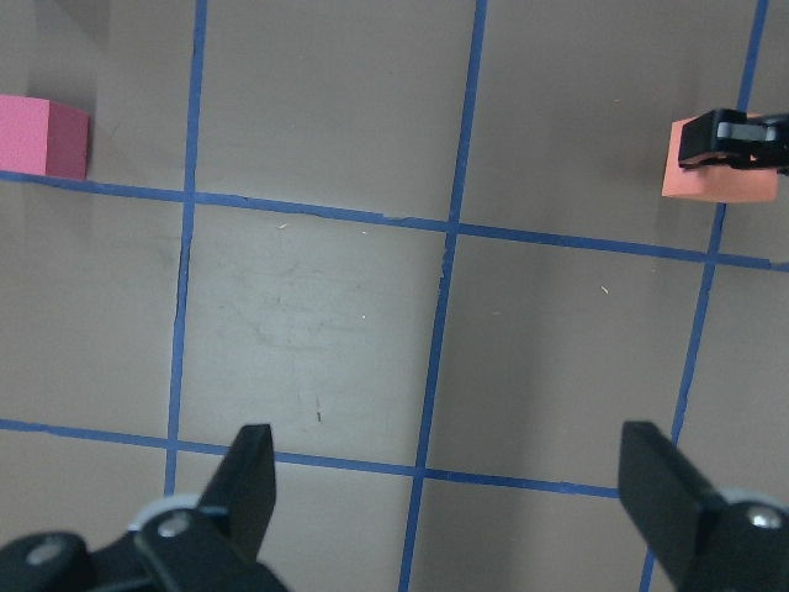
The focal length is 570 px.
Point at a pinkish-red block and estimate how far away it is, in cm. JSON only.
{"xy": [42, 132], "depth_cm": 44.4}
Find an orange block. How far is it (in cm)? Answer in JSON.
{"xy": [708, 184], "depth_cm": 43.1}
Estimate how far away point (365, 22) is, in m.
0.499
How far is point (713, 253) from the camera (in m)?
0.529
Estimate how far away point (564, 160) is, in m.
0.520
